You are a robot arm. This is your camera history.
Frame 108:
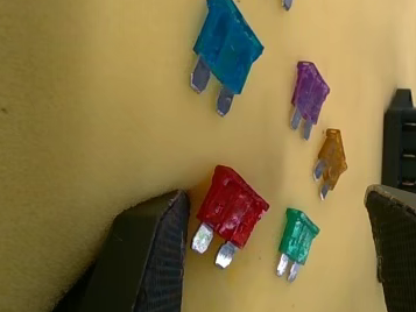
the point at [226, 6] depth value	9.7 cm.
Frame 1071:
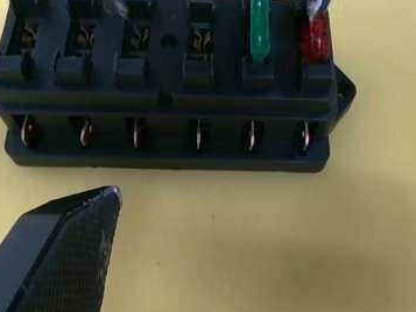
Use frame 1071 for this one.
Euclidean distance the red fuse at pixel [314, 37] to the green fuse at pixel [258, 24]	1.6 cm.
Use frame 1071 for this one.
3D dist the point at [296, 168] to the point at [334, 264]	3.1 cm.
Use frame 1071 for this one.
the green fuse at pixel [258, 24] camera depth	12.6 cm.
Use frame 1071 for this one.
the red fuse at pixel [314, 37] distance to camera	12.5 cm.
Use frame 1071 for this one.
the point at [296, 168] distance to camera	13.9 cm.
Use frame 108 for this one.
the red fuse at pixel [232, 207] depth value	10.4 cm.
